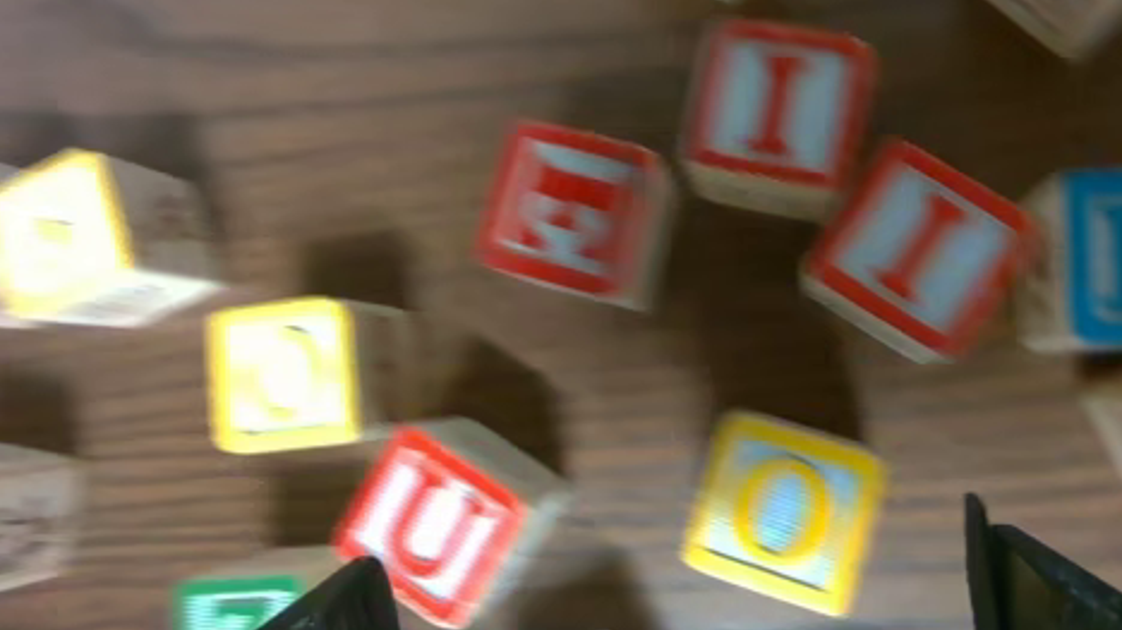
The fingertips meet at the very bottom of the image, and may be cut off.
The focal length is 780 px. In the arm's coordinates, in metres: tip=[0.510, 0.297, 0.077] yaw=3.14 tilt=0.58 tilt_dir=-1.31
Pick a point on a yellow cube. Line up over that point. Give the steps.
Yellow cube: at (785, 506)
Spot straight below the gripper: (709, 555)
Offset right in the image: about 0.014 m
Offset up in the image: about 0.009 m
Image right, in the arm's axes = (cos(yaw), sin(yaw)) = (cos(3.14), sin(3.14)) = (-1.000, 0.002)
Image up, in the arm's axes = (-sin(yaw), cos(yaw)) = (-0.002, -1.000)
Move = offset right * image right + offset up * image up = 0.014 * (-1.000, 0.002) + 0.009 * (-0.002, -1.000) = (-0.014, -0.009) m
New position = tip + move = (0.510, 0.297) + (-0.014, -0.009) = (0.496, 0.288) m
Length of the move = sqrt((-0.014)^2 + (-0.009)^2) = 0.017 m
Lined up before moving (within 0.02 m)? 0.017 < 0.02, so yes
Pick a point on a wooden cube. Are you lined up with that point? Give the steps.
Wooden cube: at (785, 75)
Spot straight below the gripper: (709, 555)
Offset right in the image: about 0.016 m
Offset up in the image: about 0.089 m
Image right, in the arm's axes = (cos(yaw), sin(yaw)) = (cos(3.14), sin(3.14)) = (-1.000, 0.002)
Image up, in the arm's axes = (-sin(yaw), cos(yaw)) = (-0.002, -1.000)
Move = offset right * image right + offset up * image up = 0.016 * (-1.000, 0.002) + 0.089 * (-0.002, -1.000) = (-0.016, -0.089) m
New position = tip + move = (0.510, 0.297) + (-0.016, -0.089) = (0.494, 0.208) m
Length of the move = sqrt((-0.016)^2 + (-0.089)^2) = 0.090 m
Lined up (within 0.02 m)? 0.090 >= 0.02, so no
